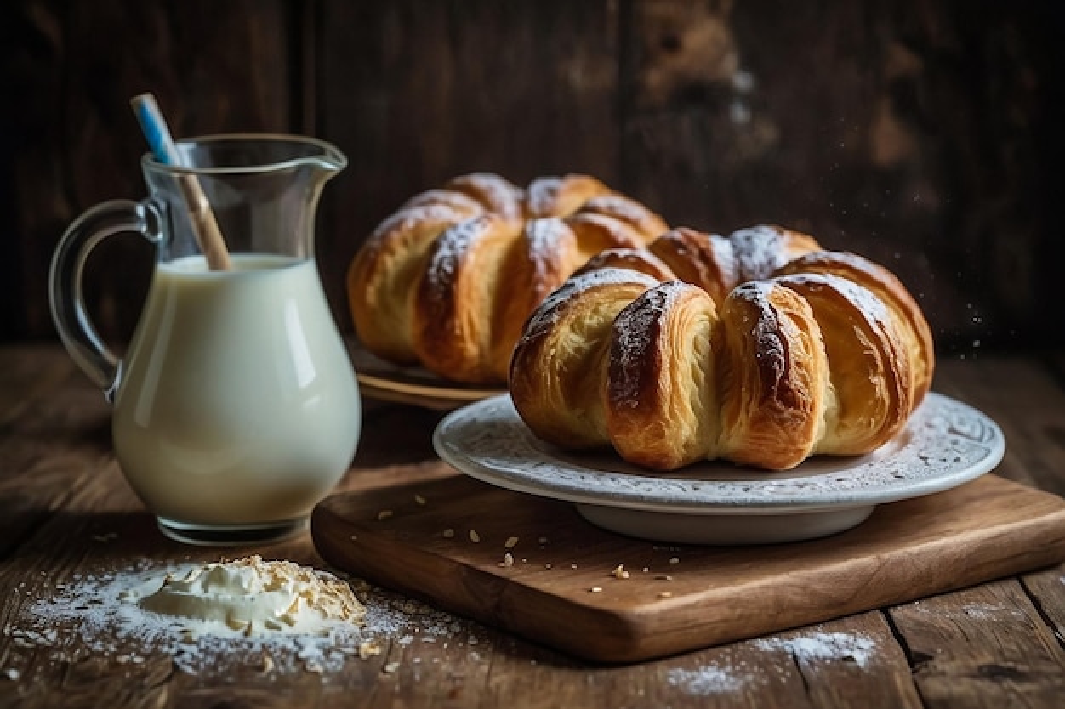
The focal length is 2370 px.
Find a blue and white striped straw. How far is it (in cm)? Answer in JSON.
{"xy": [186, 181], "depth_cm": 108.9}
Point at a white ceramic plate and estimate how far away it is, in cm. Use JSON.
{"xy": [723, 485], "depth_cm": 103.1}
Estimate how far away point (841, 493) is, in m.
1.016
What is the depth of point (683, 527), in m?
1.044
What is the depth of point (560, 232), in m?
1.290
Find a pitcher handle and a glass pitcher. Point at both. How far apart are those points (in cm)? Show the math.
Pitcher handle: at (72, 283), depth: about 112.6 cm
Glass pitcher: at (223, 342), depth: about 109.6 cm
Gap across the image: about 8.1 cm
Depth gap = 112.6 - 109.6 = 3.0 cm
Straight-line distance = sqrt(gap across the image^2 + depth gap^2) = sqrt(8.1^2 + 3.0^2) = 8.6 cm
